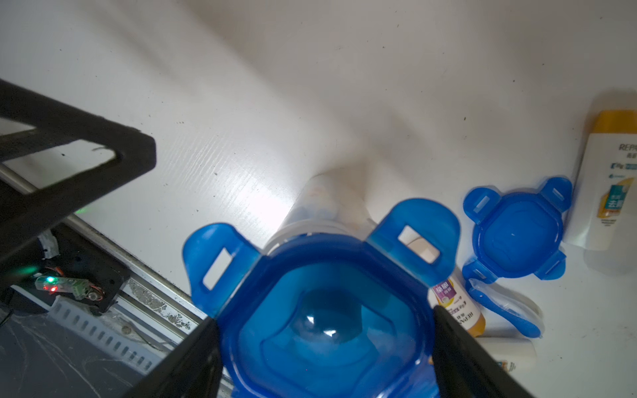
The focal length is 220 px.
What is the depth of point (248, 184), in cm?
22.6
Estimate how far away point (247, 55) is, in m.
0.20
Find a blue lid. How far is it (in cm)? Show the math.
Position in the image: (518, 228)
Edge pixels: (474, 229), (562, 230)
Apparent span = √((562 - 474)² + (230 - 229)²) = 88 px
Real span ≈ 9.1 cm
Depth = focal length · real span / apparent span = 220 · 9.1 / 88 = 22.8 cm
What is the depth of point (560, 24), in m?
0.19
